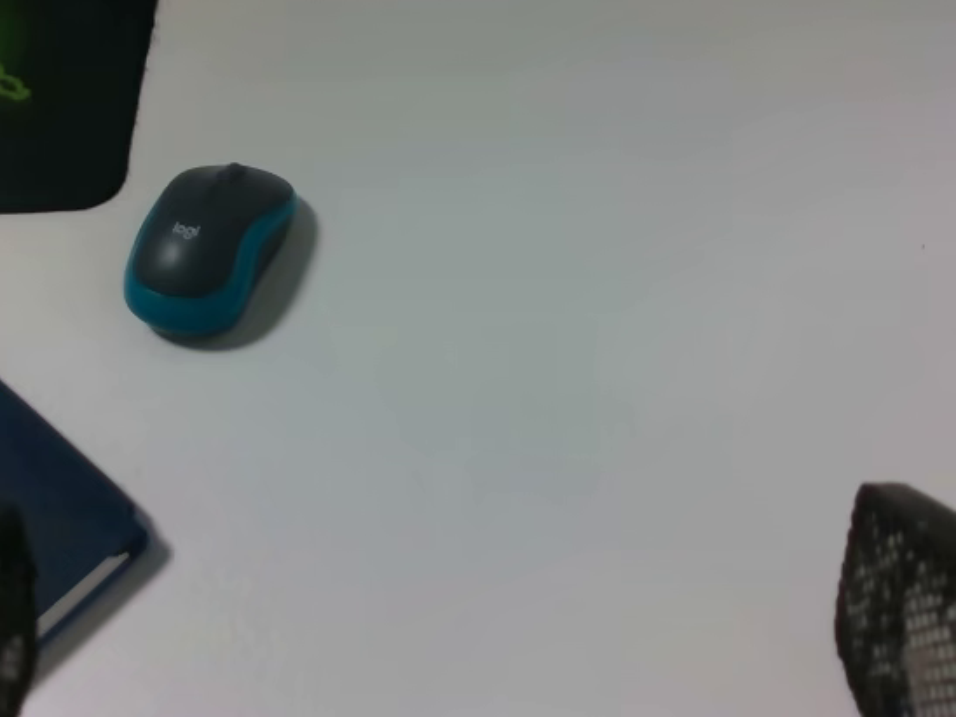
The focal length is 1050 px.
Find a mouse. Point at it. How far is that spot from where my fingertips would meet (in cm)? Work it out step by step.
Where the fingertips would meet: pixel (434, 574), depth ~ 12.0 cm
Mouse: pixel (213, 229), depth ~ 43.4 cm
Forward = object depth - fingertip depth = 43.4 - 12.0 = 31.4 cm
Right of the fingertips ~ -7.9 cm
Down from the fingertips ~ -6.2 cm
Straight-line distance = sqrt(forward**2 + right**2 + down**2) = sqrt(31.4**2 + (-7.9)**2 + (-6.2)**2) = 33.0 cm
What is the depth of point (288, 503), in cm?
39.9
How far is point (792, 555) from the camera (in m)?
0.373
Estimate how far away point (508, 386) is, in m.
0.423
